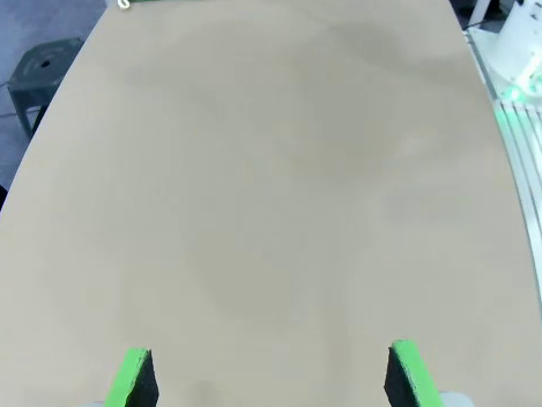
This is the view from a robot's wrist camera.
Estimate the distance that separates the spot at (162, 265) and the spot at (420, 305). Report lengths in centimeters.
Roughly 24.6 cm.
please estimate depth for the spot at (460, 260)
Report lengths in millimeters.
Roughly 391 mm.
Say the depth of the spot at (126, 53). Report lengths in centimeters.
Roughly 56.2 cm.
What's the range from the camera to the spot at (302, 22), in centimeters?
Roughly 59.5 cm.
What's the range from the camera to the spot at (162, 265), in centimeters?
Roughly 38.6 cm.
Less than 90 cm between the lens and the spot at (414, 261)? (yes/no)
Yes.
